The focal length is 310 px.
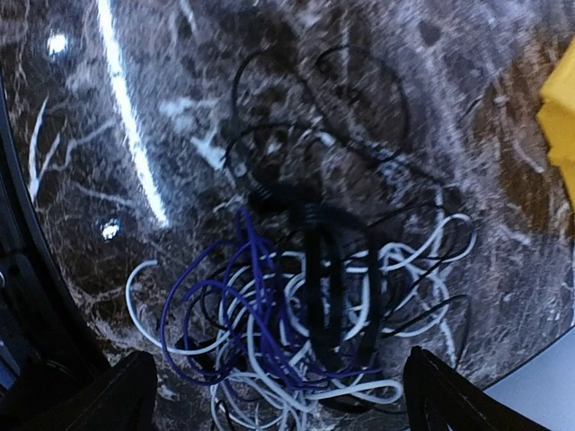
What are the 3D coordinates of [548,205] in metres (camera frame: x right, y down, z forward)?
(0.203, -0.008, 0.171)

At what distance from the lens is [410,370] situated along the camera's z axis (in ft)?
0.29

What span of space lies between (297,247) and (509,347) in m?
0.22

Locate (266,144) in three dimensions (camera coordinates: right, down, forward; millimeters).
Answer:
(-6, -34, 143)

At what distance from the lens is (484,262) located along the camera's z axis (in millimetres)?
174

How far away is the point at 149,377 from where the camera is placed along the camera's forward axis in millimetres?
87

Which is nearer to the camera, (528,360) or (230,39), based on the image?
(230,39)

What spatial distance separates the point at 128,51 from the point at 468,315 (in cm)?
26.5

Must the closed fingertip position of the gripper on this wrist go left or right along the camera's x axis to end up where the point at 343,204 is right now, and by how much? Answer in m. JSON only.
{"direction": "right", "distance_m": 0.032}

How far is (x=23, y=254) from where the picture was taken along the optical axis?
0.463 ft

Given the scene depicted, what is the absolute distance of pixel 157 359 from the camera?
0.17 metres

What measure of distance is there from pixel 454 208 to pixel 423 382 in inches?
4.51

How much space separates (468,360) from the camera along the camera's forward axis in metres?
0.20

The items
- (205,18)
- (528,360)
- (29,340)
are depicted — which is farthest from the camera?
(528,360)

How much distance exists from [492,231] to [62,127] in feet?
0.86

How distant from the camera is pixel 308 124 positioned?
0.469ft

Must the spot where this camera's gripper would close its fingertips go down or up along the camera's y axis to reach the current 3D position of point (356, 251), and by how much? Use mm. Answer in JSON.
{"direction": "up", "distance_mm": 34}

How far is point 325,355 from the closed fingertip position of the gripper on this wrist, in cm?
3.3

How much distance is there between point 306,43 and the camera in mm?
133

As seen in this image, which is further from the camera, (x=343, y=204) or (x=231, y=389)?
(x=231, y=389)

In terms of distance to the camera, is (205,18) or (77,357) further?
(77,357)

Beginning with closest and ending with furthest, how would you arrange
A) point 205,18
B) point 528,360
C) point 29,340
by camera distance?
point 205,18 → point 29,340 → point 528,360

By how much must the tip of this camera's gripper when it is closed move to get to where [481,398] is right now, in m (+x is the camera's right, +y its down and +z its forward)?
(0.049, -0.007, -0.038)

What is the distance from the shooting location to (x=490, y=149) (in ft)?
0.51

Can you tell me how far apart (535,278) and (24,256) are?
0.37 metres

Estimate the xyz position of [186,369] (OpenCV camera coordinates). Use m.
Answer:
(-0.057, 0.095, 0.169)

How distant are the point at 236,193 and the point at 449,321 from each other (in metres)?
0.17
